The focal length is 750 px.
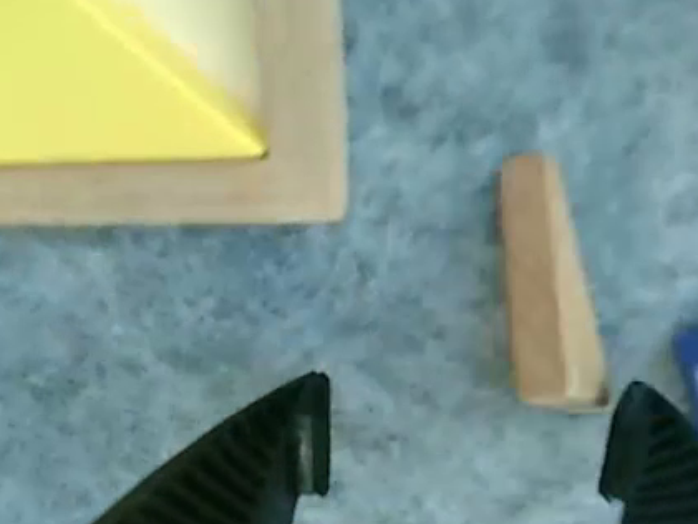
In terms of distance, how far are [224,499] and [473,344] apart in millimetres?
53

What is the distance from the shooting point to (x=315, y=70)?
4.14 inches

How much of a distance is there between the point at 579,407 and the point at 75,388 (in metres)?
0.09

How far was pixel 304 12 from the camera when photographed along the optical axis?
10.3cm

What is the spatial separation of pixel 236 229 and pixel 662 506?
0.243 ft

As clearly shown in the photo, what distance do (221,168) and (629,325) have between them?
0.07 metres

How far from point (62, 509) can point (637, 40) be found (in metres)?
0.14

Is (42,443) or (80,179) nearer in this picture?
(80,179)

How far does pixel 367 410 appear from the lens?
0.448ft

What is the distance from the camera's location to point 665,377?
0.425 ft

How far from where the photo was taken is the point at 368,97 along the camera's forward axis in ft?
0.36

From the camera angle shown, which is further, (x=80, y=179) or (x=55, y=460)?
(x=55, y=460)

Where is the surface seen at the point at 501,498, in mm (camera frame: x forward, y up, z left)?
(144, -46, -29)

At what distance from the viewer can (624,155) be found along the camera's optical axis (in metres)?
0.11

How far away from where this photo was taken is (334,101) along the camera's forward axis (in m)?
0.11

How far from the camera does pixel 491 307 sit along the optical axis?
126 mm

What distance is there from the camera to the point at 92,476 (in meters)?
0.15

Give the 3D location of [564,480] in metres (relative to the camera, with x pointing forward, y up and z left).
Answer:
(0.141, -0.041, -0.041)

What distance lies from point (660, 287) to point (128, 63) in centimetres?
9.0

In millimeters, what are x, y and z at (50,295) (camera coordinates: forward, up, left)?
(131, -6, 51)
